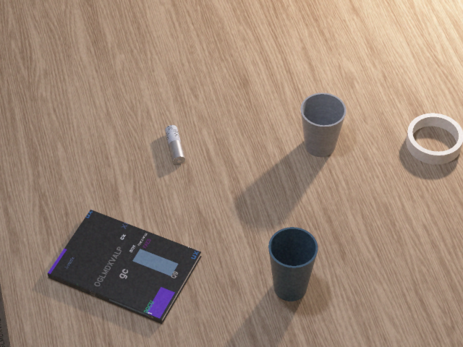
| the book @ 125,266 depth from viewpoint | 1.70 m |
| depth to the battery @ 174,144 | 1.84 m |
| line length the book @ 125,266 to the cup @ 291,254 | 0.25 m |
| distance camera to the spot at 270,329 | 1.65 m |
| the spot at 278,95 / the spot at 82,76 distance | 0.35 m |
| the cup @ 291,254 camera range | 1.67 m |
